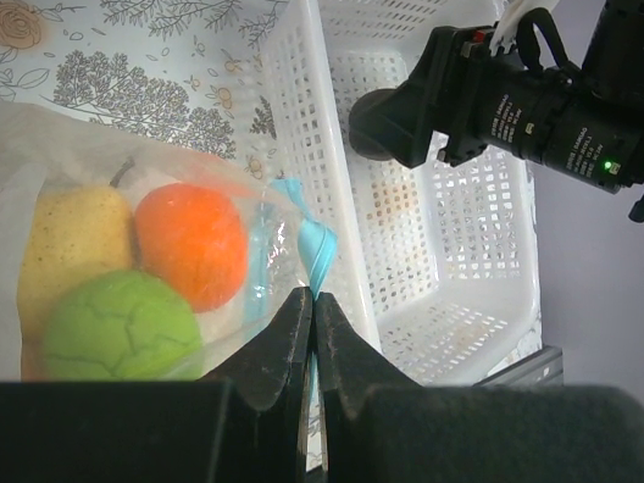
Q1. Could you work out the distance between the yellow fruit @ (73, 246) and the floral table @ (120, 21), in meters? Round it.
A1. About 0.17 metres.

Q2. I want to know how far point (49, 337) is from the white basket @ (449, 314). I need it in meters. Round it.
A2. About 0.41 metres.

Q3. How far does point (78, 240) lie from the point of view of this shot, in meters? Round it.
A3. About 0.24 metres.

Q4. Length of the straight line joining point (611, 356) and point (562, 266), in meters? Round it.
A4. About 0.15 metres.

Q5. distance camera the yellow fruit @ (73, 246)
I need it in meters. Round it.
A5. About 0.23 metres.

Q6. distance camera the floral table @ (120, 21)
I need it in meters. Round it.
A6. About 0.32 metres.

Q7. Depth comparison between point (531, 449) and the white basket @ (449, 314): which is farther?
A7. The white basket @ (449, 314).

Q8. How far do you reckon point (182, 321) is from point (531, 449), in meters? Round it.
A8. About 0.22 metres.

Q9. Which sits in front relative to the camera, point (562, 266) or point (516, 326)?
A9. Point (516, 326).

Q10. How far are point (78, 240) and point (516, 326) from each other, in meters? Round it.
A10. About 0.41 metres.

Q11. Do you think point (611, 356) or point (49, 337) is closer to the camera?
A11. Point (49, 337).

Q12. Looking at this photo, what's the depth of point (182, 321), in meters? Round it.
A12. About 0.23 metres.

